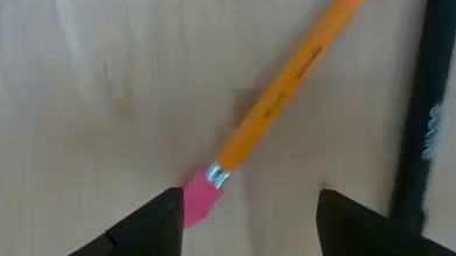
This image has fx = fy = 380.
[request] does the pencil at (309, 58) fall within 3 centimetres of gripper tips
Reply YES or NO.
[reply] NO
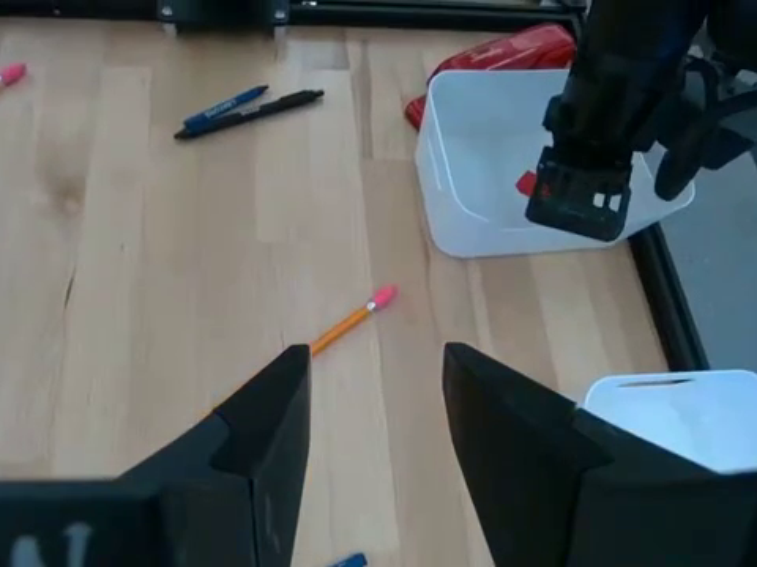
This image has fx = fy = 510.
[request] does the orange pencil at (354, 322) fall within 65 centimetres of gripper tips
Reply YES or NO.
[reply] YES
